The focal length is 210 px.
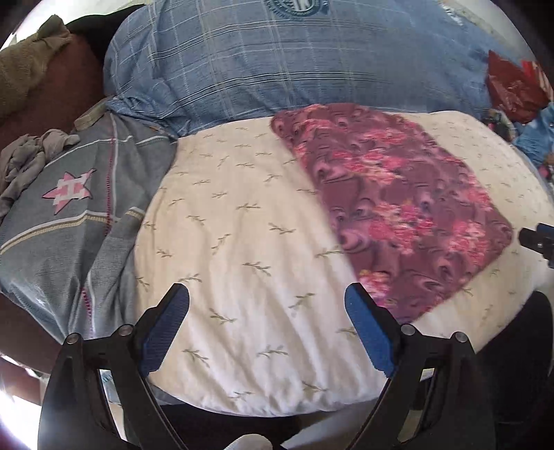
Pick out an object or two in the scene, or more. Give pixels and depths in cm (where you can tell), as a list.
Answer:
- large blue checked pillow (294,65): 37.5 cm
- pink star (70,188)
- crumpled grey garment (24,163)

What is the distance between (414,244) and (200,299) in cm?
19.4

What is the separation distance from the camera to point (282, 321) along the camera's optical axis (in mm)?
160

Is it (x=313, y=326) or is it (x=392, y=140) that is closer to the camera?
(x=313, y=326)

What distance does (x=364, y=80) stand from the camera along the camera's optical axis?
379 millimetres

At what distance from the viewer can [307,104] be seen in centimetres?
42.5

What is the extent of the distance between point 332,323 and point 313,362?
1.39 inches

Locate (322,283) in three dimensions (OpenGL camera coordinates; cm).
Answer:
(4.7, -4.8, -17.3)

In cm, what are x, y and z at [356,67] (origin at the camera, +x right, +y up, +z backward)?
(20.9, 37.6, -36.6)

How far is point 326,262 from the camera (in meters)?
0.184

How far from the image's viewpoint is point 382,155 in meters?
0.198

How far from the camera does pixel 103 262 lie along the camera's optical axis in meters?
0.181

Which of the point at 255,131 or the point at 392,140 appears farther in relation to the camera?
the point at 255,131

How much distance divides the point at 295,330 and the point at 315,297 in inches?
1.26

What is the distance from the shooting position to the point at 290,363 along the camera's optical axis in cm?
14.1

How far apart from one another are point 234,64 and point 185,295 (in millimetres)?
487

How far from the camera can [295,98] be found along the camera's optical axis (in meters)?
0.417

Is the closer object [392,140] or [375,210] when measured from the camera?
[375,210]
